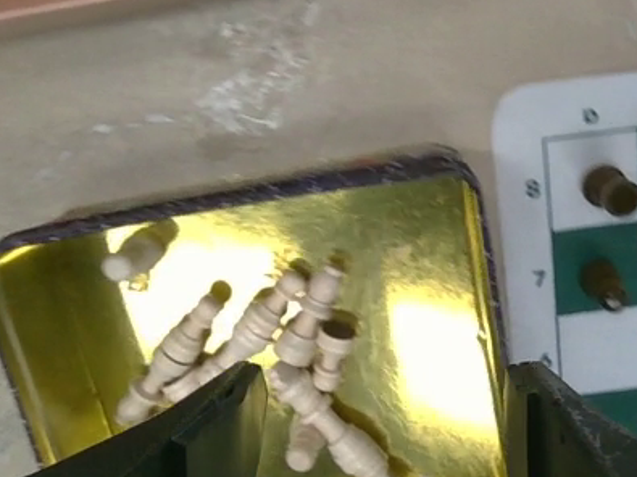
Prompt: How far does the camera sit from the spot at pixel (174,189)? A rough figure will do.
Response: about 285 mm

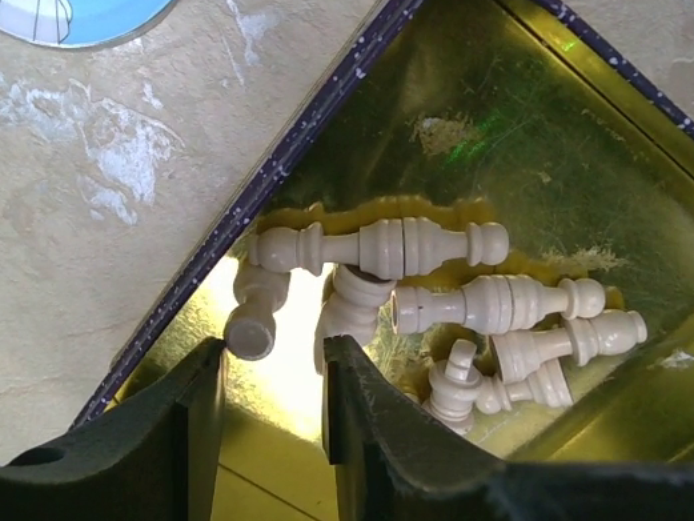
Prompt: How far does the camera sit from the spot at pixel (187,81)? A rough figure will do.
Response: about 149 mm

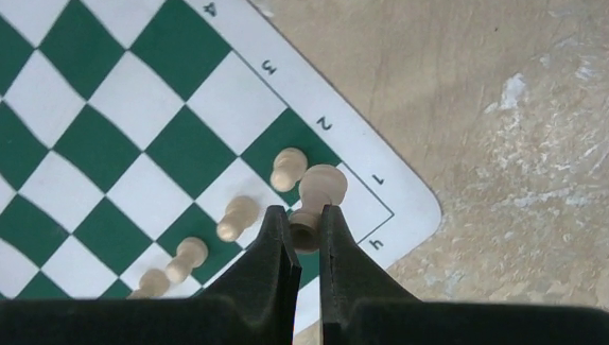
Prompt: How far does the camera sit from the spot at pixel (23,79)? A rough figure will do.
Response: about 238 mm

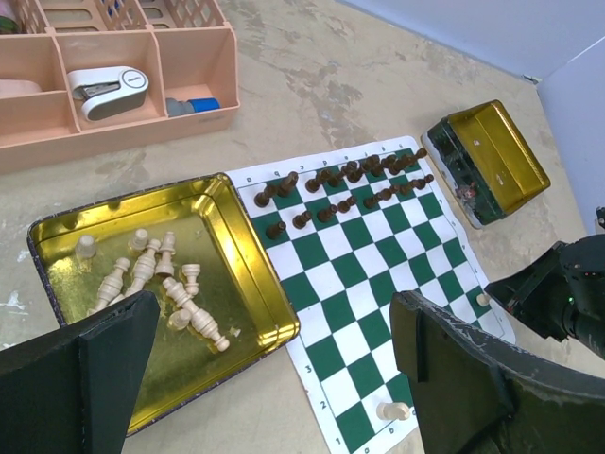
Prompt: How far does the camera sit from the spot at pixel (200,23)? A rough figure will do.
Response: about 444 mm

